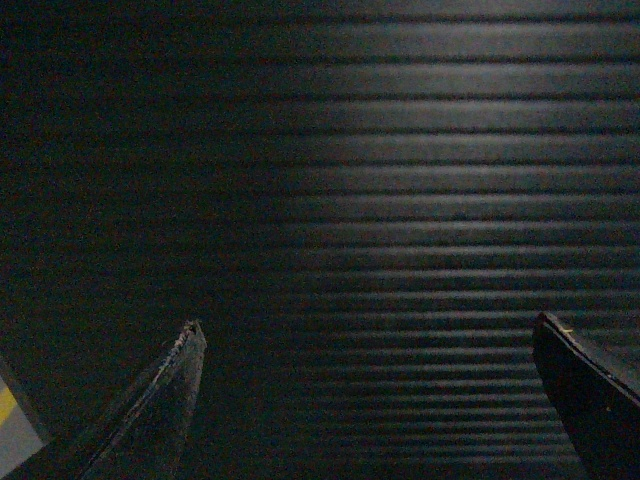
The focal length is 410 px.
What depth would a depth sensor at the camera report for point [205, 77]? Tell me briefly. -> Roughly 10.2 inches.
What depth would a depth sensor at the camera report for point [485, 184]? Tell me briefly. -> Roughly 11.6 inches.
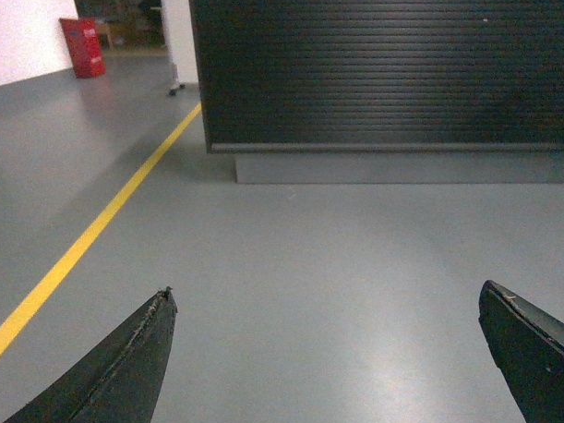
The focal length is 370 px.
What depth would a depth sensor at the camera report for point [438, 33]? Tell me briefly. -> Roughly 46.5 inches.
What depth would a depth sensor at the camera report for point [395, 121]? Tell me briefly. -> Roughly 51.6 inches.
